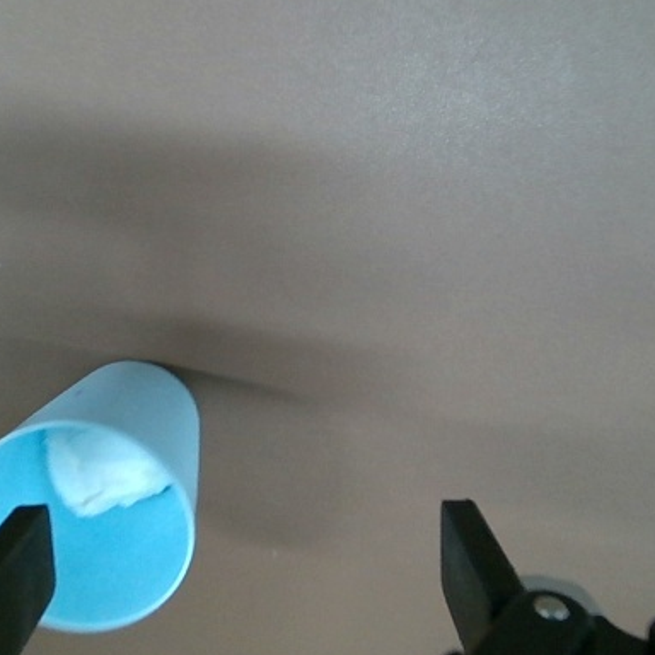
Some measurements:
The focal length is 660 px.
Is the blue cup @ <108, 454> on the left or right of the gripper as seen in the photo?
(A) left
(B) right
A
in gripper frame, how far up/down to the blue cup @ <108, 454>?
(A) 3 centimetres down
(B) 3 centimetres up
A
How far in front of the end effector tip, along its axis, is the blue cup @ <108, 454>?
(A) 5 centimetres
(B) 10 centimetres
B
